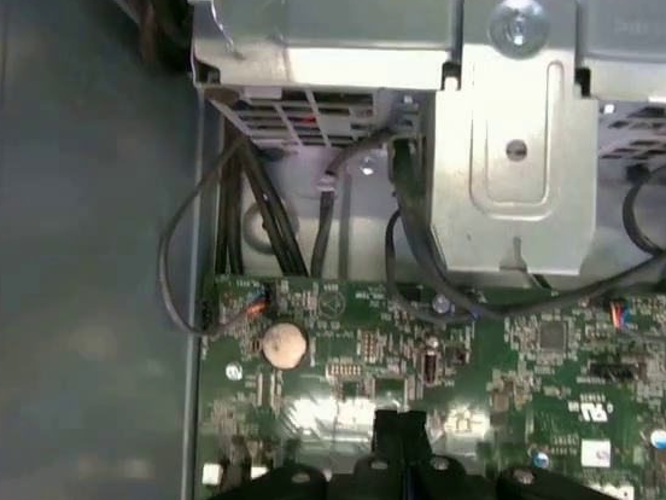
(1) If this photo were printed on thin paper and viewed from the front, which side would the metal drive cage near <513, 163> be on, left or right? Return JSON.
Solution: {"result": "right"}
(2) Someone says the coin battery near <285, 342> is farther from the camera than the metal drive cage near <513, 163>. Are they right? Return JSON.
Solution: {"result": "yes"}
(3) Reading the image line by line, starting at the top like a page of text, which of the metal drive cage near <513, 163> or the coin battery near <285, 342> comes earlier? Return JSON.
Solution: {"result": "the metal drive cage"}
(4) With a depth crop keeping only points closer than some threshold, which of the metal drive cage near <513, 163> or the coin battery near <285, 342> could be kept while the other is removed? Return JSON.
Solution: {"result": "the metal drive cage"}
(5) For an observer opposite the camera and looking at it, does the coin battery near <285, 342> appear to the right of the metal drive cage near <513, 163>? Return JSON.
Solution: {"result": "yes"}
